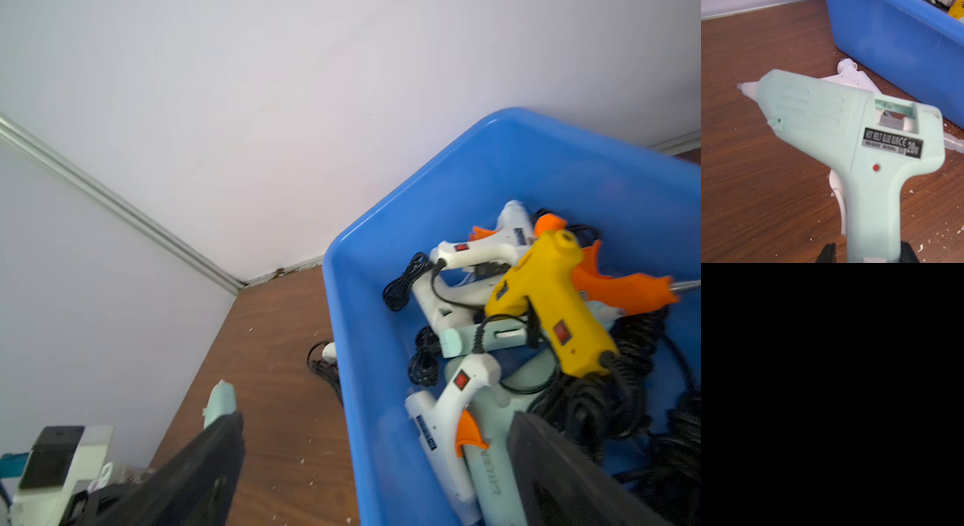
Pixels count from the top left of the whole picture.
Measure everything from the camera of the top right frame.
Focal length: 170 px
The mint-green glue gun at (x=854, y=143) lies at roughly 8.5 cm from the camera.
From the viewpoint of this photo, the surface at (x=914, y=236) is 18.7 cm away.
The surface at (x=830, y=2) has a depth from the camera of 24.6 cm.
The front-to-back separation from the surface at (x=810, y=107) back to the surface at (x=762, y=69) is 21.7 cm.
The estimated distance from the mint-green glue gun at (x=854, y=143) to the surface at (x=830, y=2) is 23.0 cm.
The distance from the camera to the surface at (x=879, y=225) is 6.8 cm.
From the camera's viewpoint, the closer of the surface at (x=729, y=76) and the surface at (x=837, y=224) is the surface at (x=837, y=224).
